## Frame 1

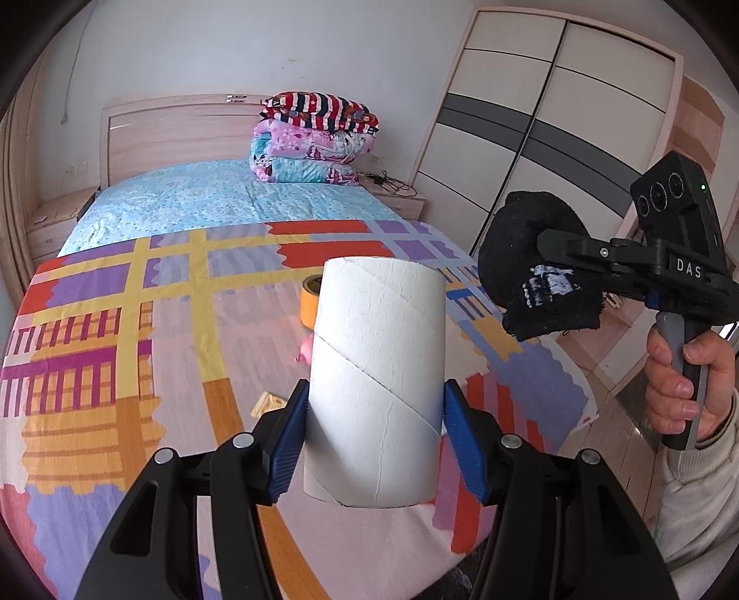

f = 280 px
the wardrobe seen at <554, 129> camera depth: 1.220m
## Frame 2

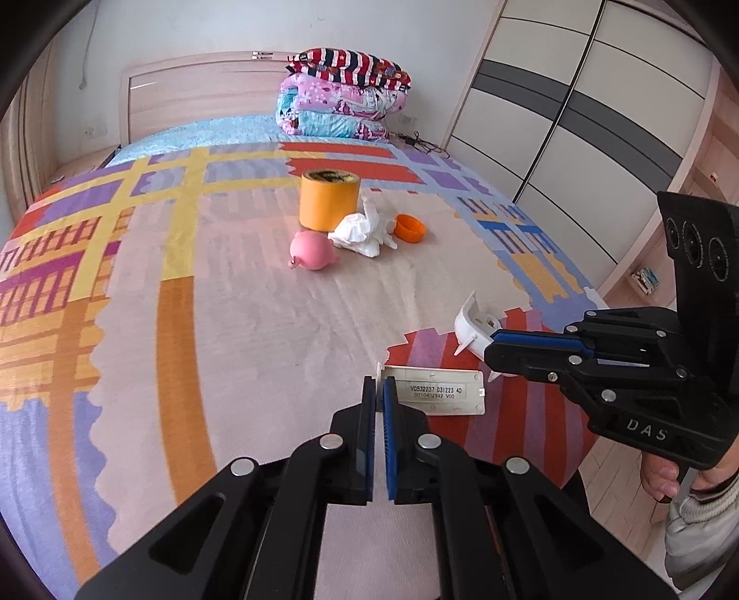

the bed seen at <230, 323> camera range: 0.146m
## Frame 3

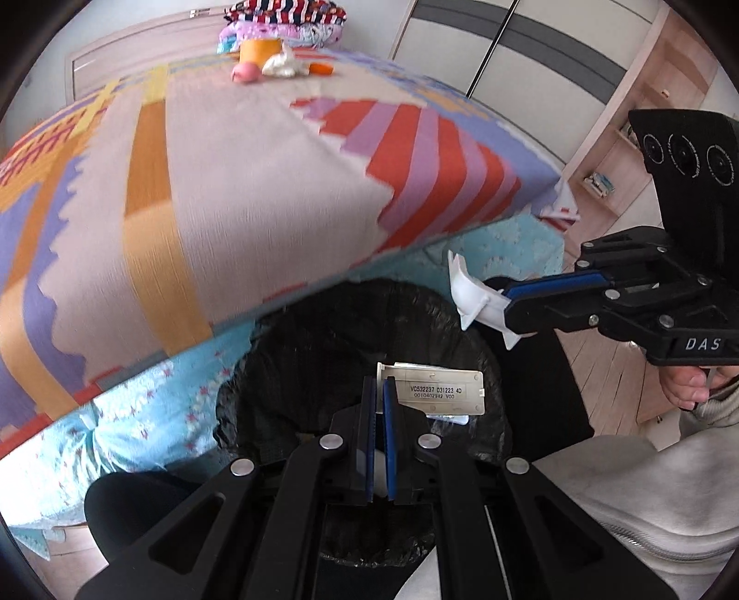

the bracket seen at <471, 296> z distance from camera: 0.116m
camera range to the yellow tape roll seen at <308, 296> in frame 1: 0.260m
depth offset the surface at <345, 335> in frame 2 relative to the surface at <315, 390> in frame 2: 0.027m
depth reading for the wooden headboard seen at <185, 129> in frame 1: 1.113m
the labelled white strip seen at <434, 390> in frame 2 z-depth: 0.131m
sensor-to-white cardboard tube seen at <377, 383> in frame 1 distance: 0.097m
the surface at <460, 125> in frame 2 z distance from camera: 1.836m
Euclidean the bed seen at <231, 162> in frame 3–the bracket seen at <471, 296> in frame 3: 0.134m
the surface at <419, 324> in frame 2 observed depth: 0.187m
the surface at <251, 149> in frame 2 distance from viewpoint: 0.300m
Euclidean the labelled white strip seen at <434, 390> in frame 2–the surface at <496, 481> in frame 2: 0.068m
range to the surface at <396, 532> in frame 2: 0.102m
